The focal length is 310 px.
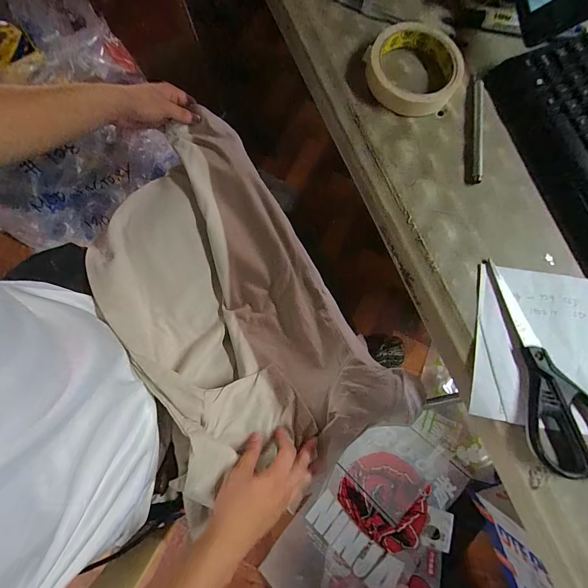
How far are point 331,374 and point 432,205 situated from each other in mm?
278

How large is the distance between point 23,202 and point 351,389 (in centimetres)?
75.0

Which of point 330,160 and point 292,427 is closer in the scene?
point 292,427

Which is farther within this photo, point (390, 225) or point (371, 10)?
point (371, 10)

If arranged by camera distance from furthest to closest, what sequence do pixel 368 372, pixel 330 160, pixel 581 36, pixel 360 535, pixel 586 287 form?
pixel 330 160 > pixel 360 535 > pixel 368 372 > pixel 581 36 > pixel 586 287

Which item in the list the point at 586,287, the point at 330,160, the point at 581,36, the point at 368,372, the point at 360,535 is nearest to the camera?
the point at 586,287

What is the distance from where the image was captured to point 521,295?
0.28 meters

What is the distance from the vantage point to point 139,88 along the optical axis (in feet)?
1.41

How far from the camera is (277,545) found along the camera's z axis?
926 mm

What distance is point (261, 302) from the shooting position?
49.3 centimetres

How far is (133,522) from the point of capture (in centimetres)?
37.9

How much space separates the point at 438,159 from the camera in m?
0.30

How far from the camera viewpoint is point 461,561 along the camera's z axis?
2.998 ft

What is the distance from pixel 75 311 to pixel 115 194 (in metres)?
0.48

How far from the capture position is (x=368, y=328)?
1.10 metres

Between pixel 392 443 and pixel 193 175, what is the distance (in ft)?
3.14

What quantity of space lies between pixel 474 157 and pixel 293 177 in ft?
3.08

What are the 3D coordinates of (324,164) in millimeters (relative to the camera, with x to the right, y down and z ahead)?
(112, -474, 1118)

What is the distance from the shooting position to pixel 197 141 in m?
0.48

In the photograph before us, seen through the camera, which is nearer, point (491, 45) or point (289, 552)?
point (491, 45)

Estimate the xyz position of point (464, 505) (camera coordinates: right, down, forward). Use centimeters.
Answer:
(53.5, 66.1, 95.7)

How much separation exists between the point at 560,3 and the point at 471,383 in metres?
0.37

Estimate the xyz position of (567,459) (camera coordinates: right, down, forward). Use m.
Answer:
(0.224, 0.135, 0.250)
